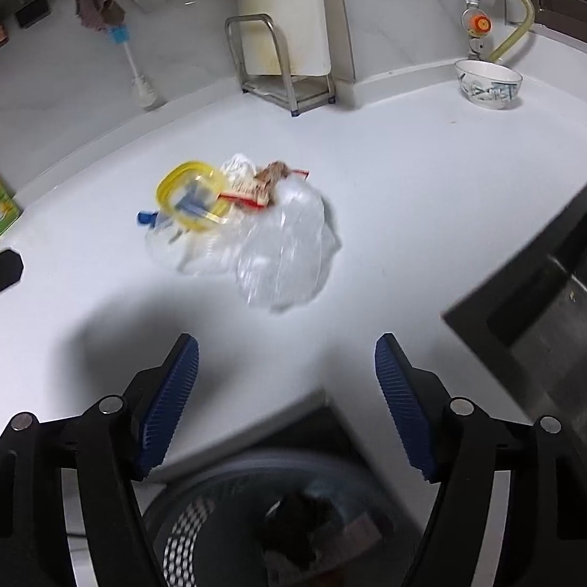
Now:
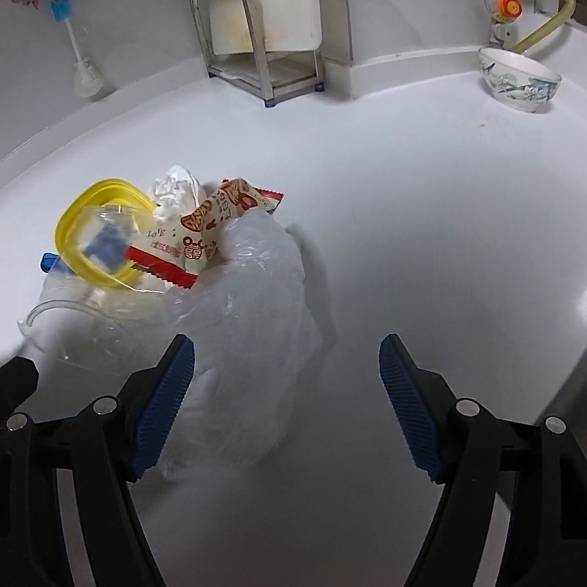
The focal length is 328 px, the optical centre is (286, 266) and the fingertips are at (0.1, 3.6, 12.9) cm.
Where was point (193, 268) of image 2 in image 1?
[261, 202]
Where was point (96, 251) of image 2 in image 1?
[183, 207]
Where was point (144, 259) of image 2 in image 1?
[231, 198]
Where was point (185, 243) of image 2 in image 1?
[256, 189]
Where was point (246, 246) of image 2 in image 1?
[292, 193]
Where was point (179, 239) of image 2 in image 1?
[253, 187]
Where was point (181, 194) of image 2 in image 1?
[244, 169]
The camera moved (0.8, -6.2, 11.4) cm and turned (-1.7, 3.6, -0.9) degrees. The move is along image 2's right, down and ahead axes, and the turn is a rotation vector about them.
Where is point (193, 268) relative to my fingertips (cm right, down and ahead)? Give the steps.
Same point in image 1: (261, 202)
Lens distortion: small
Without the rotation = (261, 202) rotated by (1.7, -3.6, 0.9) degrees = (241, 191)
Parallax in y = 191 - 268 = -77 px
Pixels from centre = 191 - 266 = -75 px
Depth = (focal length · move down - pixels from centre · move ahead) / parallax = (328 · (-6.2) - (-75) · 11.4) / (-77) = (-2033.6 - (-855)) / (-77) = -1178.6 / (-77) = 15.3 cm
Right of the camera ≈ -4.5 cm
Down from the camera ≈ 0.1 cm
Offset = (right, down, depth) - fingertips = (-4.5, 0.1, 15.3) - (0.1, 3.6, 12.9) = (-4.6, -3.5, 2.4) cm
Between the fingers? no
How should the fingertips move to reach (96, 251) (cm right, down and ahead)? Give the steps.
Same point in image 1: (183, 207)
Lens distortion: too large to triangulate
Depth by eye ≈ 19.6 cm
Right of the camera ≈ -13.0 cm
Down from the camera ≈ -1.0 cm
Offset = (right, down, depth) - fingertips = (-13.0, -1.0, 19.6) - (0.1, 3.6, 12.9) = (-13.1, -4.6, 6.7) cm
Between the fingers? no
